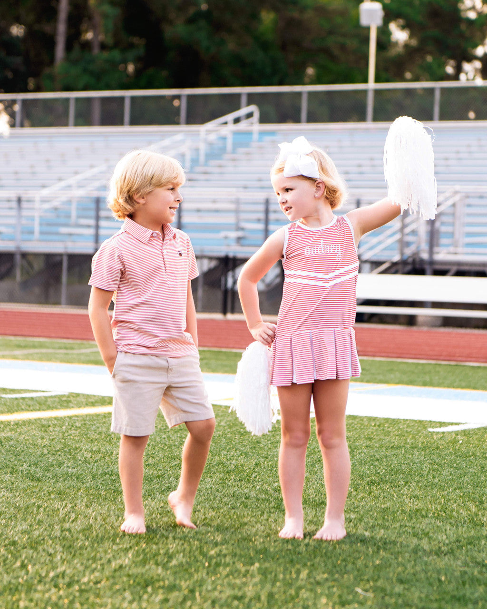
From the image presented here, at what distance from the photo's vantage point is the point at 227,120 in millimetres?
21109

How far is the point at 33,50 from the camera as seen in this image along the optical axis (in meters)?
36.3

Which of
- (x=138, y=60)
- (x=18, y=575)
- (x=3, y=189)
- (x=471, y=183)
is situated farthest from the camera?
(x=138, y=60)

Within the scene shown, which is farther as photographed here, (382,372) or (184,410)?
(382,372)

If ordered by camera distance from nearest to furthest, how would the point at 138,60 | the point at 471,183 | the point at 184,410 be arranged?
the point at 184,410, the point at 471,183, the point at 138,60

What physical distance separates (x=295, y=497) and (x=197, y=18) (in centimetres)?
3417

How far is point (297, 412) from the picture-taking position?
3.15m

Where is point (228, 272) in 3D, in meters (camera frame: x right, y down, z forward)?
(-0.27, -0.59, 16.12)

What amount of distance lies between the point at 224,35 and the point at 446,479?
3364 centimetres

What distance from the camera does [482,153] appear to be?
1927cm

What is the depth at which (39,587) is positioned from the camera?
8.25 ft

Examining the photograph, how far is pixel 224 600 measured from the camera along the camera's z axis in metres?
2.43

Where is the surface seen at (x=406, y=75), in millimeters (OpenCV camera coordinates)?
(7150, -10002, 38406)

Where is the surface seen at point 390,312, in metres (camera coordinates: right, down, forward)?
(2.27, 0.12, 13.54)

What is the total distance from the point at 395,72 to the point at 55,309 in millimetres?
25759

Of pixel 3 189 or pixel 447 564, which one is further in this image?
pixel 3 189

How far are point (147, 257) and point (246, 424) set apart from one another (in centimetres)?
71

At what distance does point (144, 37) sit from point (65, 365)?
29579 mm

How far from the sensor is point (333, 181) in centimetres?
326

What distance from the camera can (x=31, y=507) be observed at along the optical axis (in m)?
3.39

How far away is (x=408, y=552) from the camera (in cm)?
292

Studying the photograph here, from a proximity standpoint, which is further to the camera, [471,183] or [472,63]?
[472,63]

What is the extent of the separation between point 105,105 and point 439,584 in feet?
67.6
